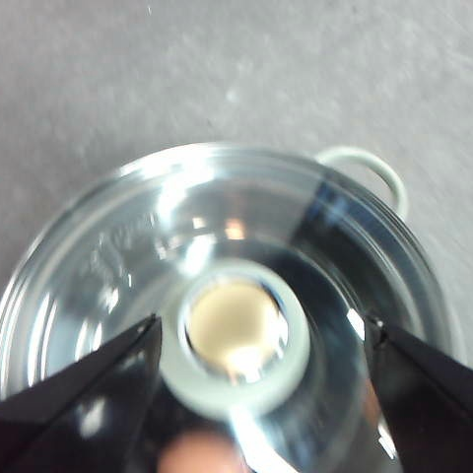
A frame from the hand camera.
**Question:** How far does the lid sit from the gripper fingertips in inches? Digits only.
**Answer:** 2

